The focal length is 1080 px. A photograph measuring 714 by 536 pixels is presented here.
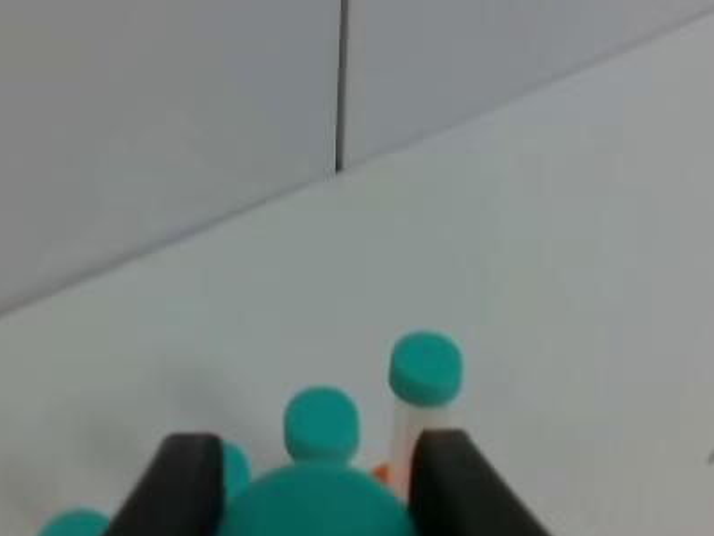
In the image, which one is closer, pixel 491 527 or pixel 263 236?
pixel 491 527

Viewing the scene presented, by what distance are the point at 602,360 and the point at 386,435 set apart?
0.111 meters

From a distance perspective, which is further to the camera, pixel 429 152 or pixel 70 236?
pixel 429 152

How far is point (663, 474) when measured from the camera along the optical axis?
1.485ft

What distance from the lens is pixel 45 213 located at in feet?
1.503

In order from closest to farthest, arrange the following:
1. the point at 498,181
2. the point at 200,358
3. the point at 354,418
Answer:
1. the point at 354,418
2. the point at 200,358
3. the point at 498,181

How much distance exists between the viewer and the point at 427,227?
54.8cm

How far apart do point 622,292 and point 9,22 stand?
30.5cm

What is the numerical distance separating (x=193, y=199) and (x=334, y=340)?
97 millimetres

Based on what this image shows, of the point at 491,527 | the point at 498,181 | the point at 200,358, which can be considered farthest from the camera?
the point at 498,181

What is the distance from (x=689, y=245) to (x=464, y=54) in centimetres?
15.0

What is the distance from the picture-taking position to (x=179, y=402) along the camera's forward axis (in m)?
0.457

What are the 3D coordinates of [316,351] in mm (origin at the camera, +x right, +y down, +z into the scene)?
(-18, 37, 483)

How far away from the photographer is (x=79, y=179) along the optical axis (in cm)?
45.9

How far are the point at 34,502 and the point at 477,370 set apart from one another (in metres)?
0.195

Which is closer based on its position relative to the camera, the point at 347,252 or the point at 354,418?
the point at 354,418

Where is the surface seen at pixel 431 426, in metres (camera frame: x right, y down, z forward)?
(0.022, 0.047, 0.324)

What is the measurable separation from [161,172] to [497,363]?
174mm

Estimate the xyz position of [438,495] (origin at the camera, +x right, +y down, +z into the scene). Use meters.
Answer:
(0.008, 0.022, 0.106)

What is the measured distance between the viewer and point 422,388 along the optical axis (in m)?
0.311

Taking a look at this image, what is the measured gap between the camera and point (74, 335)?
47.8 cm

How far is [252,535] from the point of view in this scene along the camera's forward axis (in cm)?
10.1

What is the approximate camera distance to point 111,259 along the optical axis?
0.503 meters
